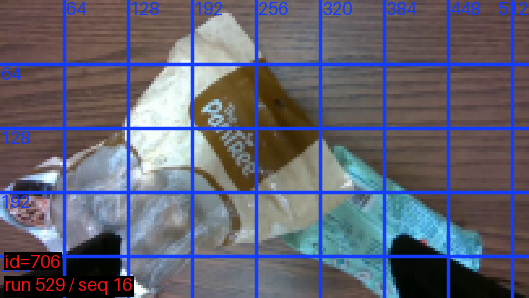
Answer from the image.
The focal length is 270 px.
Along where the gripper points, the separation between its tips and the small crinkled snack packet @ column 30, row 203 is 88 millimeters.
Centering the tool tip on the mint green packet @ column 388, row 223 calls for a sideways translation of 85 millimeters to the right.
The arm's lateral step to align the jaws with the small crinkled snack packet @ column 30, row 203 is 172 millimeters to the left.
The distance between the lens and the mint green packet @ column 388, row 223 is 180 millimeters.
